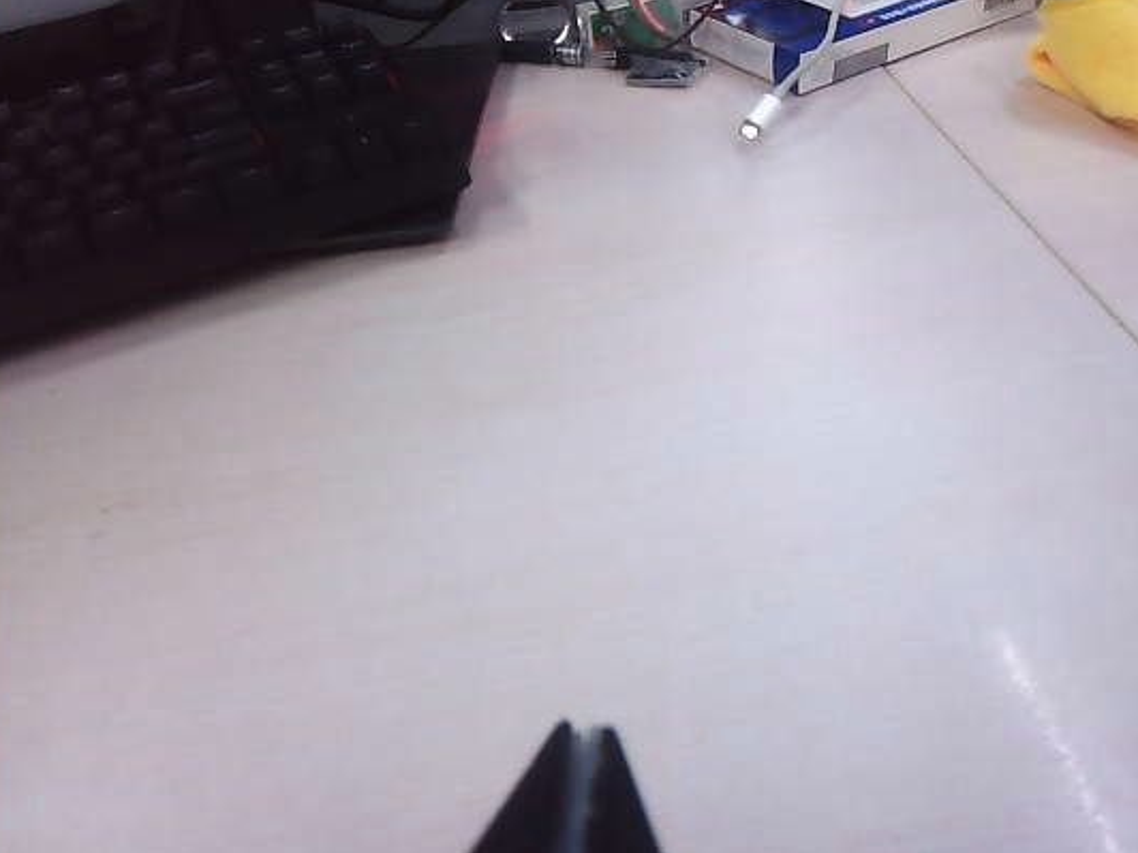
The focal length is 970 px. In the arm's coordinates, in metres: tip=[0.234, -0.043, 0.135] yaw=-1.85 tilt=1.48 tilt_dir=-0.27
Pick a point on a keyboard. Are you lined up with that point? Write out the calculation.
Keyboard: pixel (131, 184)
Going straight down, the gripper lands: below the image
Error right in the image: about -0.211 m
Error up in the image: about 0.287 m
Image right, in the arm's axes = (cos(yaw), sin(yaw)) = (cos(-1.85), sin(-1.85)) = (-0.276, -0.961)
Image up, in the arm's axes = (-sin(yaw), cos(yaw)) = (0.961, -0.276)
Move = error right * image right + error up * image up = -0.211 * (-0.276, -0.961) + 0.287 * (0.961, -0.276) = (0.334, 0.124) m
New position = tip + move = (0.234, -0.043) + (0.334, 0.124) = (0.568, 0.081) m
Distance to move = sqrt(0.334^2 + 0.124^2) = 0.356 m
Lined up (within 0.02 m)? 0.356 >= 0.02, so no
